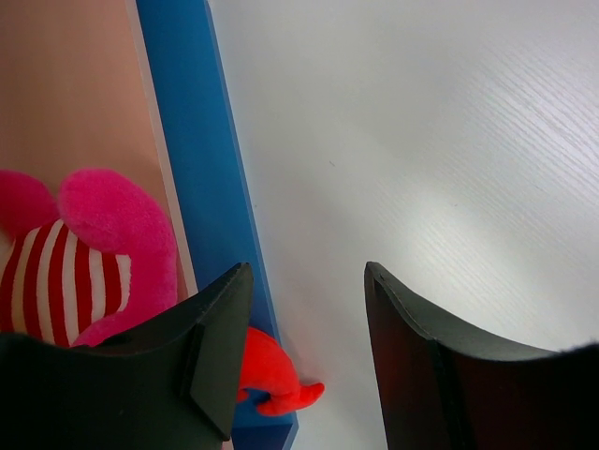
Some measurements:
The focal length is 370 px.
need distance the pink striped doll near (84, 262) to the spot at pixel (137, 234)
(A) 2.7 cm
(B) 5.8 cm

A

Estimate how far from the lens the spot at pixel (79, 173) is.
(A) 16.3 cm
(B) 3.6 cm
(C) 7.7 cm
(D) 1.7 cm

A

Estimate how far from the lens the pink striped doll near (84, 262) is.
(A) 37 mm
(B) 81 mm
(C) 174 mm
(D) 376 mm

C

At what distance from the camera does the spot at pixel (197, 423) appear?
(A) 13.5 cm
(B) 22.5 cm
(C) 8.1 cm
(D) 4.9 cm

C

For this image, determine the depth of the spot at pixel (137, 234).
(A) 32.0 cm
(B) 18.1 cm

B

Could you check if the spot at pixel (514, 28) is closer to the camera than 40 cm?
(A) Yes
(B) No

A

